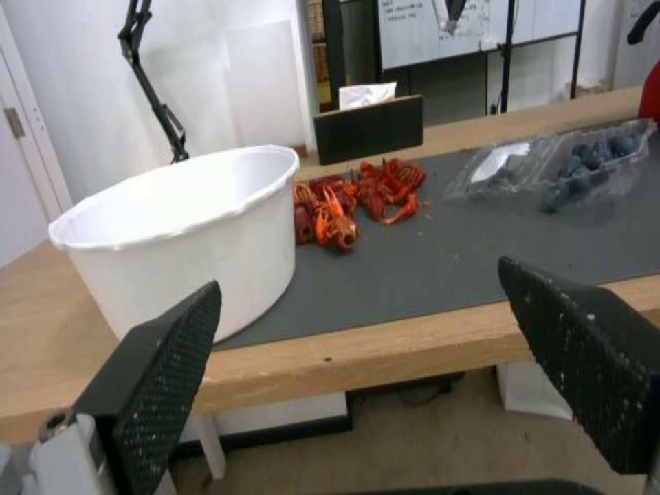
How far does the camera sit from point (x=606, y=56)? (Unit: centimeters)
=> Somewhere near 262.3 cm.
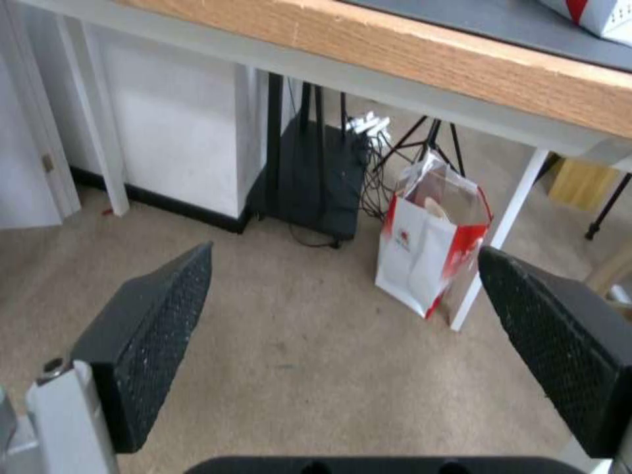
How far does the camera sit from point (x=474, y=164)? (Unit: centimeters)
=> Somewhere near 186.4 cm.
